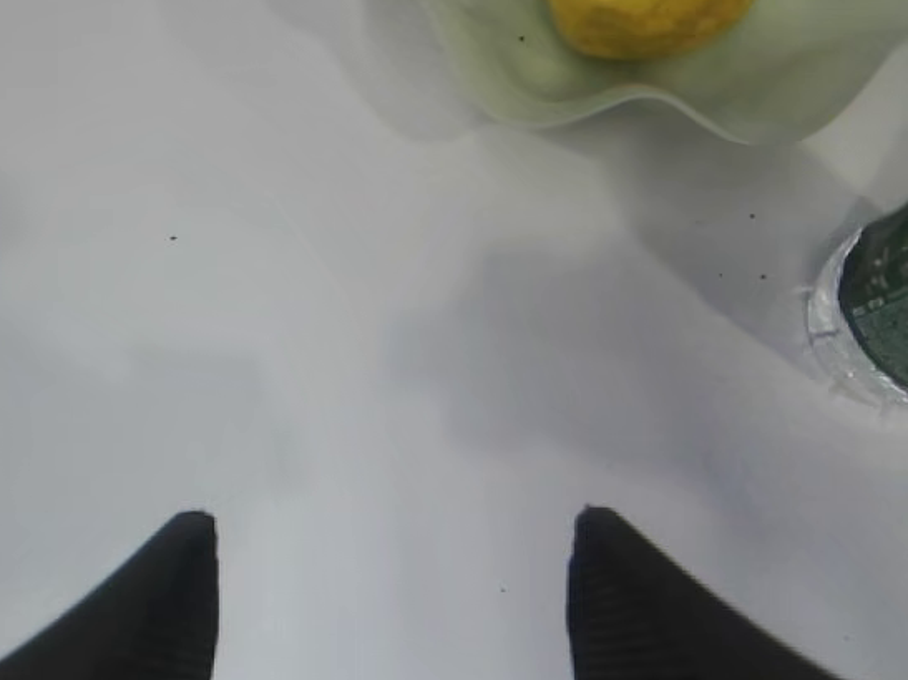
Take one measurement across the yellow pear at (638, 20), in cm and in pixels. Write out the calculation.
Actual span ≈ 5.8 cm
Opposite edges: (555, 20), (737, 20)
Span in pixels = 737 − 555 = 182 px
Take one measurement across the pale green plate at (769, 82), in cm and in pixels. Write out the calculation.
Actual span ≈ 11.7 cm
Opposite edges: (452, 63), (882, 63)
Span in pixels = 882 − 452 = 430 px
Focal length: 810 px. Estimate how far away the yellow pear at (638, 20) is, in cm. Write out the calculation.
Distance = focal length × actual span ÷ span in pixels = 810 × 5.8 ÷ 182 = 25.8 cm
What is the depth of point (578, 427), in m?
0.26
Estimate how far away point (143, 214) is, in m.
0.28
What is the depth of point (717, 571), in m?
0.25
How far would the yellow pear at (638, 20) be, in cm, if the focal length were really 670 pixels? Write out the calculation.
Distance = focal length × actual span ÷ span in pixels = 670 × 5.8 ÷ 182 = 21.4 cm
